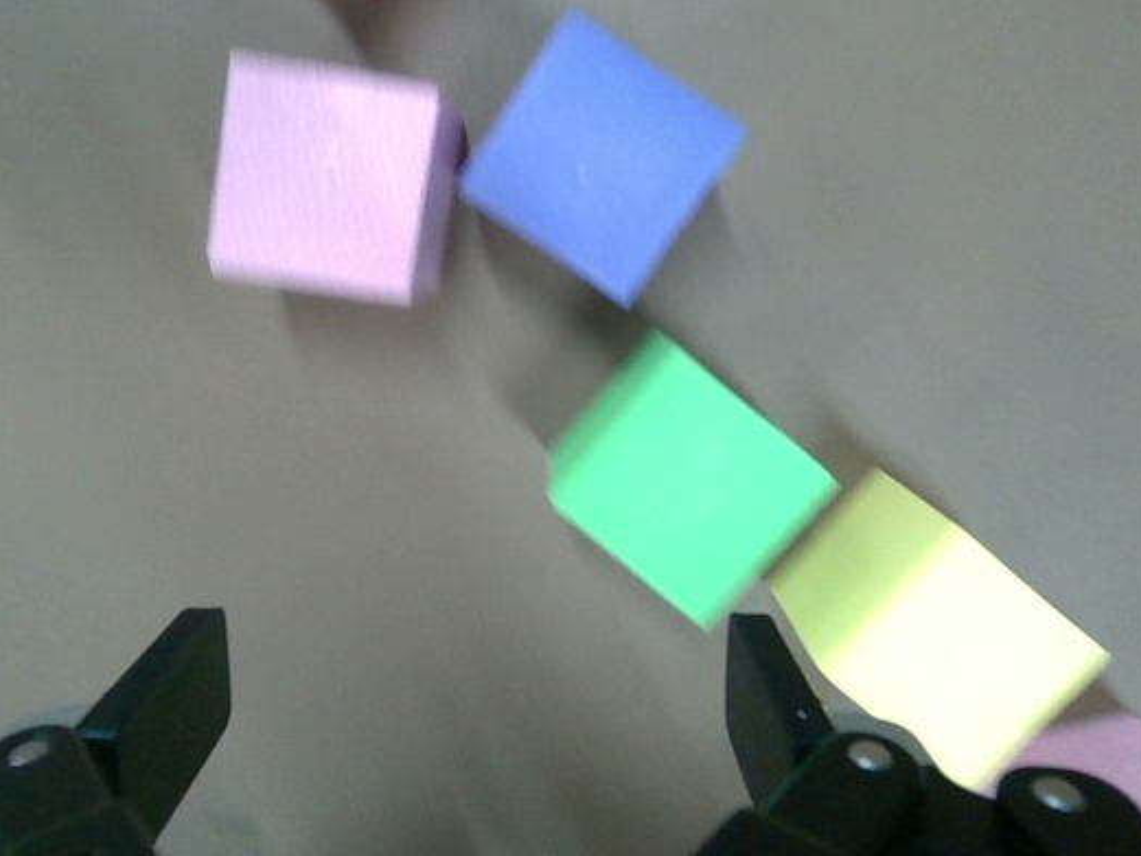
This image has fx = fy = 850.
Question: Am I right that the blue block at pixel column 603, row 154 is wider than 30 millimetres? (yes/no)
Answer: yes

